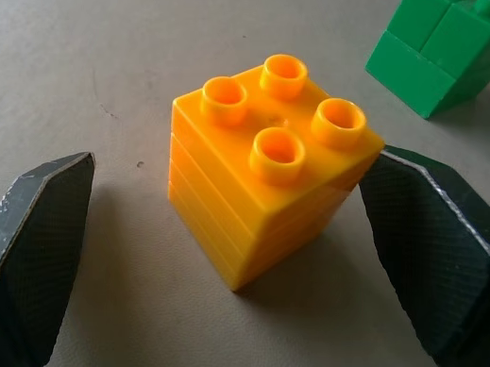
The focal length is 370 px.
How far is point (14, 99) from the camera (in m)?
0.129
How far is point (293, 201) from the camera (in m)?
0.067
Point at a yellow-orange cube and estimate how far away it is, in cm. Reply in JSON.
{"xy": [271, 175], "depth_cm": 6.7}
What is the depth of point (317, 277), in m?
0.092
